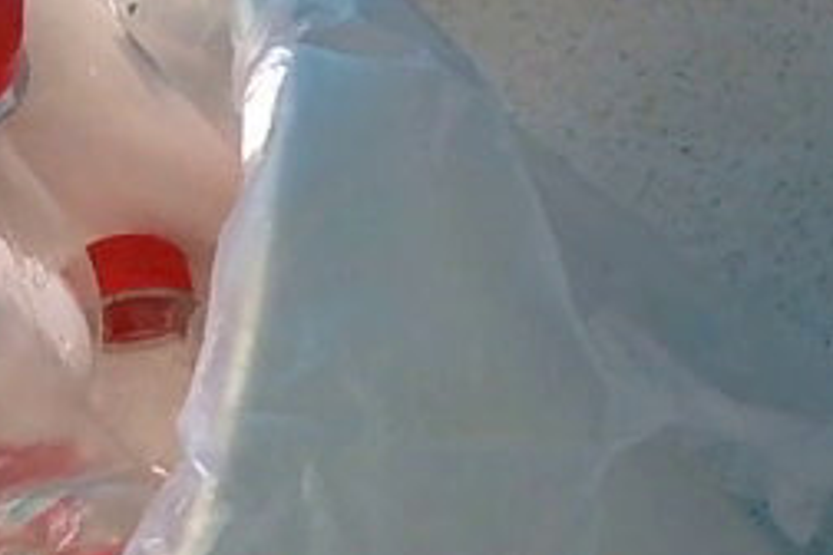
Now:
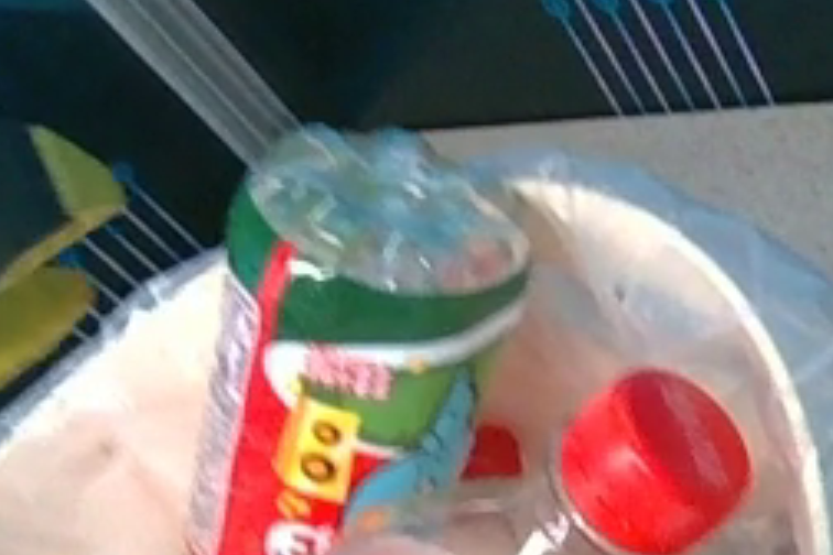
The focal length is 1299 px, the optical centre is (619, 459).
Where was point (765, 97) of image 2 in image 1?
out of view
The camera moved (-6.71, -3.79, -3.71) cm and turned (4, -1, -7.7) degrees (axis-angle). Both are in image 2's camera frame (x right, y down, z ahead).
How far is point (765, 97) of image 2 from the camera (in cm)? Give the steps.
Same point in image 1: out of view, so can't triangulate
Depth by eye ≈ 74.7 cm
